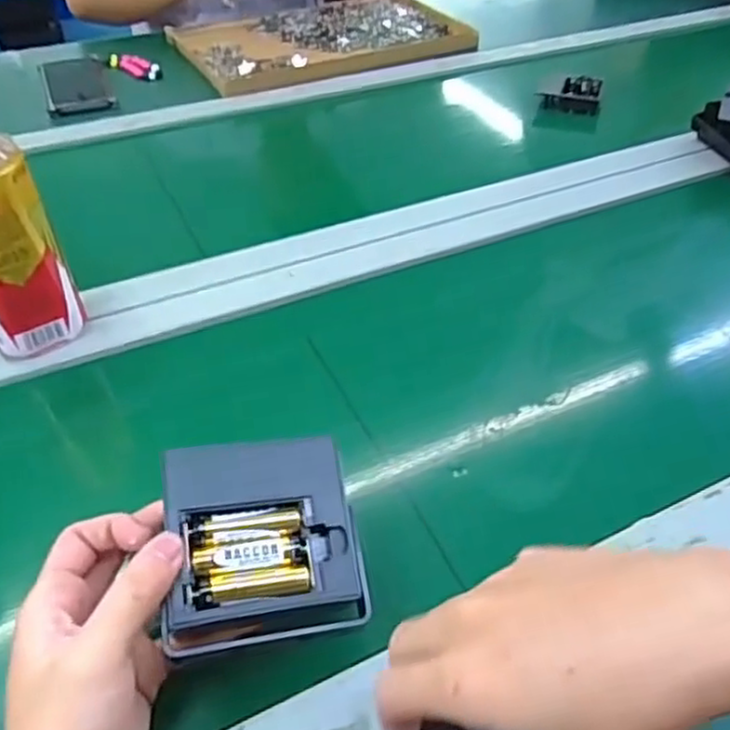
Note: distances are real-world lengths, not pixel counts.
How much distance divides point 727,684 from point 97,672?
0.728ft

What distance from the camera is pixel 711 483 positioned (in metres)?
0.422

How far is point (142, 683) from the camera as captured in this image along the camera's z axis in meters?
0.328

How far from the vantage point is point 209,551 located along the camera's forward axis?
0.322 m

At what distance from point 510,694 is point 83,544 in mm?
209

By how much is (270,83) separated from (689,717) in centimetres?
87.2

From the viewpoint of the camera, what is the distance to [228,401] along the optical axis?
630mm

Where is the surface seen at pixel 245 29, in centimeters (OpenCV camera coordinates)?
(-17.9, -50.6, 108.2)

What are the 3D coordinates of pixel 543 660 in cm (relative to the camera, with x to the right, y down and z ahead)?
(5.7, 9.5, 22.1)

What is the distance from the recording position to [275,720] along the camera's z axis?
32.9 centimetres

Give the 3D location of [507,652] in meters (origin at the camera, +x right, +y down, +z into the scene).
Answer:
(0.047, 0.095, 0.229)

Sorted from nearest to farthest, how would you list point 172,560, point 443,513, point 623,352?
1. point 172,560
2. point 443,513
3. point 623,352

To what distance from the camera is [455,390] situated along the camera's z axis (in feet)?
1.840

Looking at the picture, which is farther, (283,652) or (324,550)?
(283,652)

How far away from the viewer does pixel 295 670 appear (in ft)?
1.224

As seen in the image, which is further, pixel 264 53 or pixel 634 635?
pixel 264 53

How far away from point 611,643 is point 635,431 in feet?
0.820

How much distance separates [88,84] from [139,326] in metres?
0.546

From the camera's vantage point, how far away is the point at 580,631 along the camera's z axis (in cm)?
21.9

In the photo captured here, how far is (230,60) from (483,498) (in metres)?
0.772

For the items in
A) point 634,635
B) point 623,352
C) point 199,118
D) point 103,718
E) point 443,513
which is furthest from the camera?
point 199,118

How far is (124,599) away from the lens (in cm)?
28.5

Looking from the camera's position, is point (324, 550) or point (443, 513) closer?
point (324, 550)
